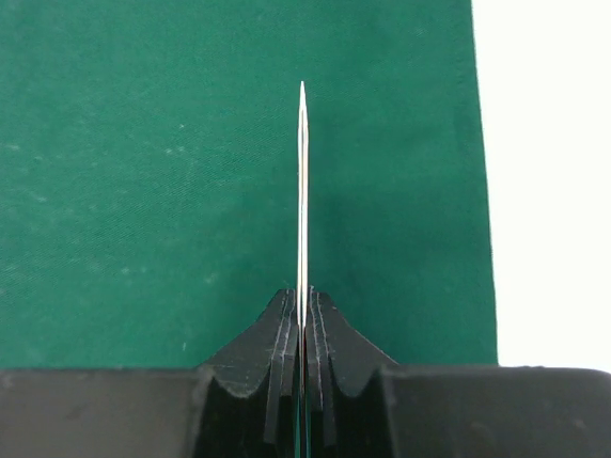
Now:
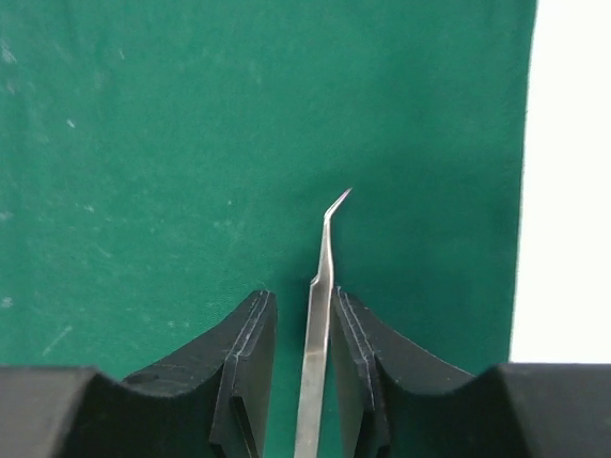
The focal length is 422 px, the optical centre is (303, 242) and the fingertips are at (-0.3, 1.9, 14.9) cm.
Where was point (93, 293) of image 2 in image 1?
[26, 245]
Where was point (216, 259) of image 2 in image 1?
[172, 190]
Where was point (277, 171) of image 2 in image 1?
[230, 89]
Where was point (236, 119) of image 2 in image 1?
[179, 36]
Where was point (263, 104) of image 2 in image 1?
[207, 19]
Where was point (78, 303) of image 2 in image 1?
[7, 260]
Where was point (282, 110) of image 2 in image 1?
[229, 25]
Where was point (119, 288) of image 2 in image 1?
[58, 237]
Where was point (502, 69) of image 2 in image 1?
out of view
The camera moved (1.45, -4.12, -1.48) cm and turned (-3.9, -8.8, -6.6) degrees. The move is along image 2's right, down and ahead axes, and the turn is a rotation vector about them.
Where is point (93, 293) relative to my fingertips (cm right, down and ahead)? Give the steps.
Same point in image 1: (26, 245)
Lens distortion: small
Corrected for the turn = (26, 245) rotated by (3.9, 8.8, 6.6) degrees = (113, 191)
Shift in y = 191 - 293 = -102 px
Pixels from centre = 191 - 242 = -51 px
Depth = (focal length * move down - pixels from centre * move ahead) / shift = (422 * (-4.12) - (-51) * (-1.48)) / (-102) = (-1738.64 - 75.48) / (-102) = -1814.12 / (-102) = 17.8 cm
Right of the camera = (x - centre x) * depth / focal length = (93 - 303) * 17.8 / 422 = -8.9 cm
Down from the camera = (y - centre y) * depth / focal length = (293 - 242) * 17.8 / 422 = 2.2 cm
From the fingertips = (right, down, depth) - fingertips = (-8.9, 2.2, 17.8) - (-0.3, 1.9, 14.9) = (-8.6, 0.3, 2.9) cm
Between the fingers? no
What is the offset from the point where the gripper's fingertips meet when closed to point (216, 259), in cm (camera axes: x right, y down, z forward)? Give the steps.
Same point in image 1: (172, 190)
Lens distortion: small
Corrected for the turn = (172, 190) rotated by (3.9, 8.8, 6.6) degrees = (247, 152)
Shift in y = 152 - 259 = -107 px
Pixels from centre = 152 - 242 = -90 px
Depth = (focal length * move down - pixels from centre * move ahead) / shift = (422 * (-4.12) - (-90) * (-1.48)) / (-107) = (-1738.64 - 133.2) / (-107) = -1871.84 / (-107) = 17.5 cm
Right of the camera = (x - centre x) * depth / focal length = (216 - 303) * 17.5 / 422 = -3.6 cm
Down from the camera = (y - centre y) * depth / focal length = (259 - 242) * 17.5 / 422 = 0.7 cm
From the fingertips = (right, down, depth) - fingertips = (-3.6, 0.7, 17.5) - (-0.3, 1.9, 14.9) = (-3.3, -1.2, 2.6) cm
Between the fingers? no
